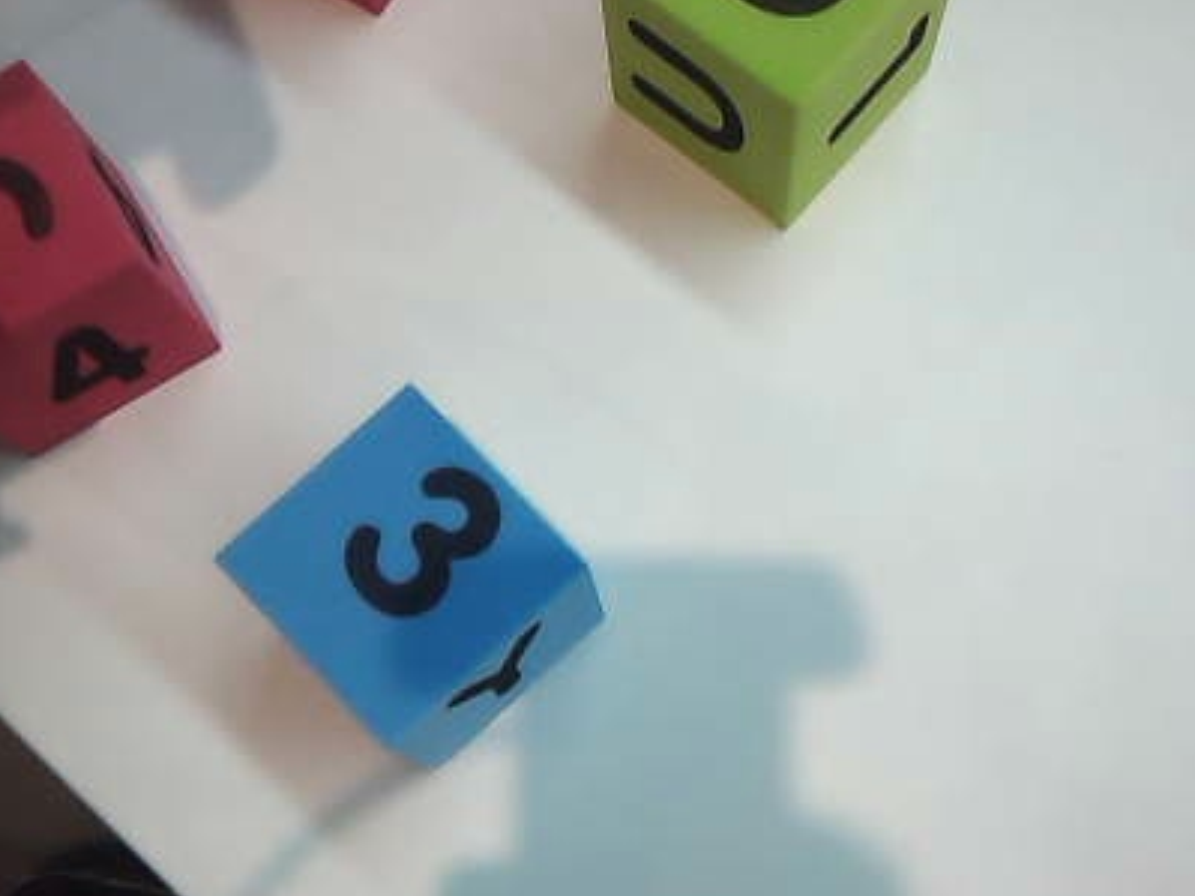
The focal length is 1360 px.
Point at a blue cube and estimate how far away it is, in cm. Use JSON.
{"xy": [423, 588], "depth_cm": 25.0}
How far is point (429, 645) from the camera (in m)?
0.248
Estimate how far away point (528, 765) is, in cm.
29.4
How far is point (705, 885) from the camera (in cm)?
28.6
